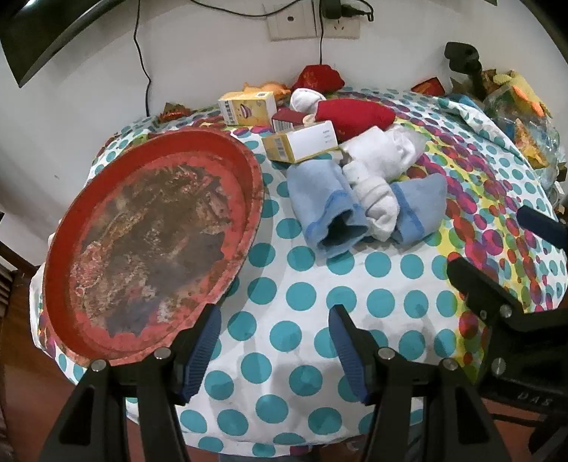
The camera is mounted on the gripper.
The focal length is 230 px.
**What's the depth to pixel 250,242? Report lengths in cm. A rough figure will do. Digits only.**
17

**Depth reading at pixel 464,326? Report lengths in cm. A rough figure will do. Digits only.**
14

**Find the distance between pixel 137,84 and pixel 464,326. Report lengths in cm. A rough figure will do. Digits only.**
63

